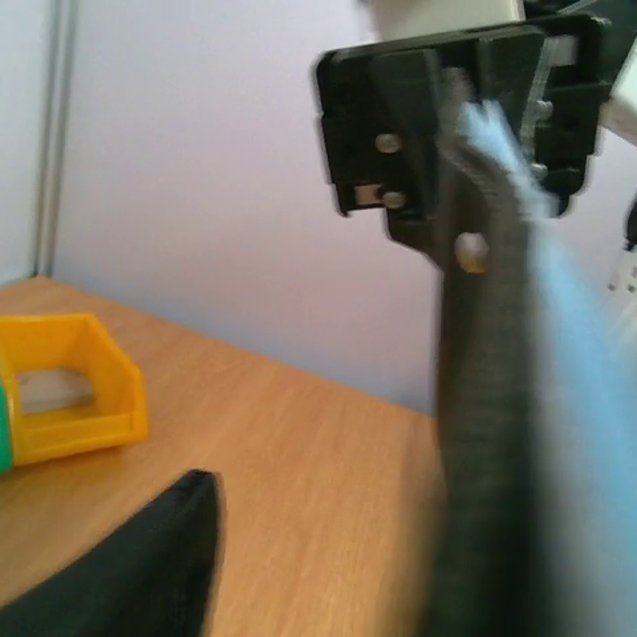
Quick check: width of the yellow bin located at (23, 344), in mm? Roughly 118 mm.
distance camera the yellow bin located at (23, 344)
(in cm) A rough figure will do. Roughly 56 cm from the viewpoint.
